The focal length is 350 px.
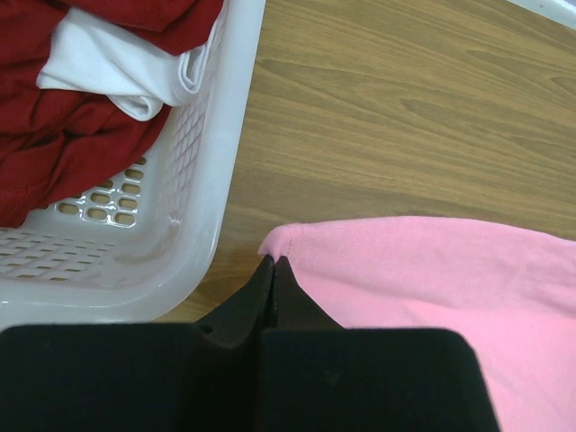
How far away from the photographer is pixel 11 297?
0.11 meters

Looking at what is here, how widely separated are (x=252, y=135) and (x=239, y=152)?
0.02m

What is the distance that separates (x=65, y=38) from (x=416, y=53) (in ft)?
0.85

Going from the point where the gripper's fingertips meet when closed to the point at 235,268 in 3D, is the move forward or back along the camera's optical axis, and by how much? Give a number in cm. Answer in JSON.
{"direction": "forward", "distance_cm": 8.6}

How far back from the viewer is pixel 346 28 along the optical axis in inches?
11.21

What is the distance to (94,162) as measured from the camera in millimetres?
203

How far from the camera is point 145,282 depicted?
12.4cm

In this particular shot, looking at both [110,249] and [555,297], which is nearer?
[110,249]

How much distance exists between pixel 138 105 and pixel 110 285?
11.5 cm

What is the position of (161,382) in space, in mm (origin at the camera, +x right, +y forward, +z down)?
(-11, 31, 14)

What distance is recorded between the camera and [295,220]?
9.91 inches

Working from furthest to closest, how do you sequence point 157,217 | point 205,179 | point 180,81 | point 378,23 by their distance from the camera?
point 378,23, point 157,217, point 180,81, point 205,179

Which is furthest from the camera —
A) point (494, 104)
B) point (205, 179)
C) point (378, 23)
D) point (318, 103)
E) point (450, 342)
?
point (494, 104)

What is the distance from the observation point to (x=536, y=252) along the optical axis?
27.3 centimetres

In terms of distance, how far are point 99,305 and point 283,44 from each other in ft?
0.75

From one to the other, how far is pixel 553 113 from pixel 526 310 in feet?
0.64

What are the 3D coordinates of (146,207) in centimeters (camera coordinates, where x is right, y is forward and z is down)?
(-9.1, 22.1, -0.8)

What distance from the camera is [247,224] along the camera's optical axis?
9.51 inches

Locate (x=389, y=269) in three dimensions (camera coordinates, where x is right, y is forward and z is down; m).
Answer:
(0.065, 0.233, 0.033)

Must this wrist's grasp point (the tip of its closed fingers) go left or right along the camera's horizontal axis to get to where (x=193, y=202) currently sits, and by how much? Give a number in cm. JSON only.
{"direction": "left", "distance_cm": 3.0}

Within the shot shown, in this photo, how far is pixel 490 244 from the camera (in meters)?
0.26

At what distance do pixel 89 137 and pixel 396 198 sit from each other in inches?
8.45

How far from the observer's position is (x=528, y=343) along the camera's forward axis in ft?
0.91

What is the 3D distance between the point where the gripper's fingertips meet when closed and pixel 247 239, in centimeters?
9.4

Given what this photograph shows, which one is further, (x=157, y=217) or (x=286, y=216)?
(x=286, y=216)

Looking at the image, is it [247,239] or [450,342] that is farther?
[247,239]

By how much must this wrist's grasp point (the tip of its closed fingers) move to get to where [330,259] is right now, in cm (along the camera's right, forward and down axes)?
(3.1, 6.7, 0.5)
